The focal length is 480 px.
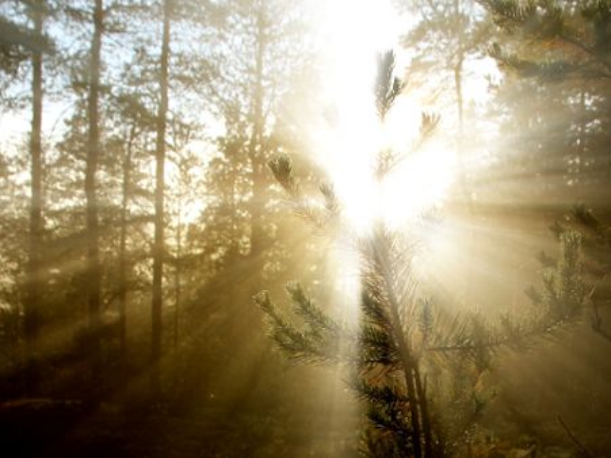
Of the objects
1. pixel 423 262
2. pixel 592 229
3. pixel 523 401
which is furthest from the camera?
pixel 523 401

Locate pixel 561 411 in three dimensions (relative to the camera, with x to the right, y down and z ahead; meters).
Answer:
(6.89, 4.91, 12.42)

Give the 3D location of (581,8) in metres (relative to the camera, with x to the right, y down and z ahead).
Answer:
(2.40, -1.91, 3.99)

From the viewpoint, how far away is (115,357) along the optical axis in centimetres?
1703

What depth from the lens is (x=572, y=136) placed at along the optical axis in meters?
15.4

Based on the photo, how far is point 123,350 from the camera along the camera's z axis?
1696 cm

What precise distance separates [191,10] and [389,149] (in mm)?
12947

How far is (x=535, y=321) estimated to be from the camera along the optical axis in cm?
244

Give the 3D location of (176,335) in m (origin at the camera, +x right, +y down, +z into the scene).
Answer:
(-5.01, 4.17, 19.20)

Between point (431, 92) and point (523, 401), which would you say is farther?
point (431, 92)

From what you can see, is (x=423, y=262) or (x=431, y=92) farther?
(x=431, y=92)

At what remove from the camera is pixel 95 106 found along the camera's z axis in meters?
13.1

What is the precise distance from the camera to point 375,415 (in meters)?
2.59

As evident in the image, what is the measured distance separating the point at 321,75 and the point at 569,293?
1419 cm

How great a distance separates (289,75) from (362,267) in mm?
13993

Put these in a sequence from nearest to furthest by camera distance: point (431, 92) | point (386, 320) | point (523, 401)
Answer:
point (386, 320)
point (523, 401)
point (431, 92)

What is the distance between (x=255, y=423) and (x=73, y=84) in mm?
9295

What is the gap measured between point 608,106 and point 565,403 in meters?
9.74

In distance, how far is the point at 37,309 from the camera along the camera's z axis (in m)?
13.2

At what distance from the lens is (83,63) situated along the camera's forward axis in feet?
41.0

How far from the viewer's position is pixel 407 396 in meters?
2.70

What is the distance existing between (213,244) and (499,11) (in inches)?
485

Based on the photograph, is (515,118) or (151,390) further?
(515,118)
